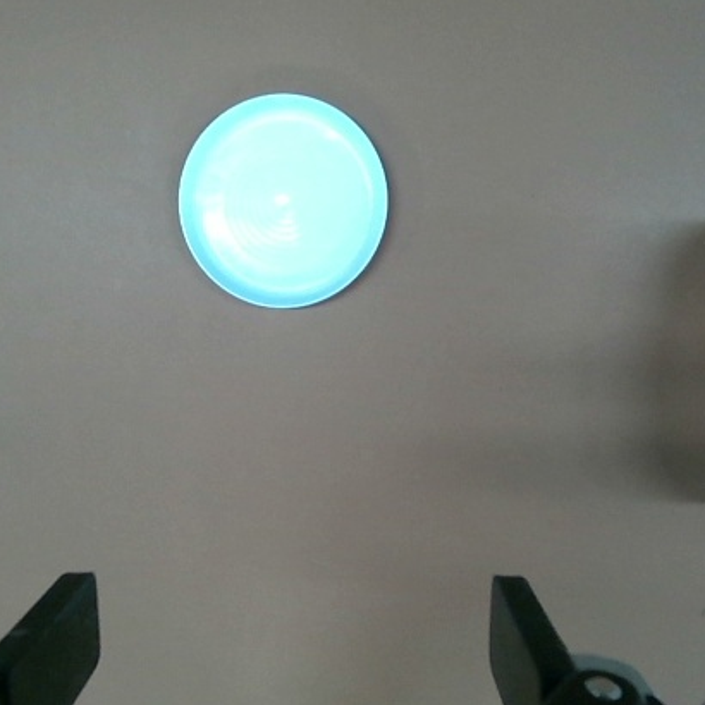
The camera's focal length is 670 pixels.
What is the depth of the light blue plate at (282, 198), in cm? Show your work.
Actual size ≈ 18.4 cm
Edge pixels: (283, 95), (283, 306)
Size in the image = 306 − 95 = 211 px
Depth = focal length × actual size / size in the image = 670 × 18.4 / 211 = 58.4 cm
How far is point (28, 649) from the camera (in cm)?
11.7
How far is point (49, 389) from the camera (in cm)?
63.8
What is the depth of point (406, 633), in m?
0.648
